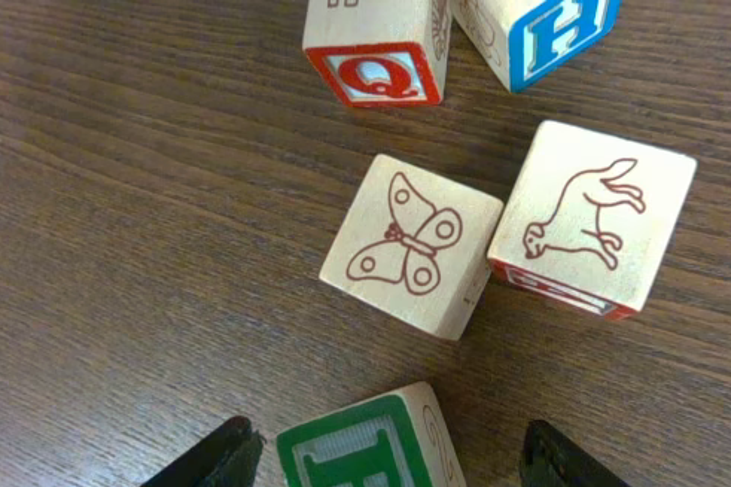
Prompt: Cropping steadily from the right border, which object starts losing pixels first: the pale block located at x=593, y=207 or the butterfly drawing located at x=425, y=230?
Response: the pale block

Prompt: In photo terms, if a rope tied to the pale block located at x=593, y=207 is pulled rightwards, does the pale block located at x=593, y=207 move away from the centre or toward the centre?
Response: away from the centre

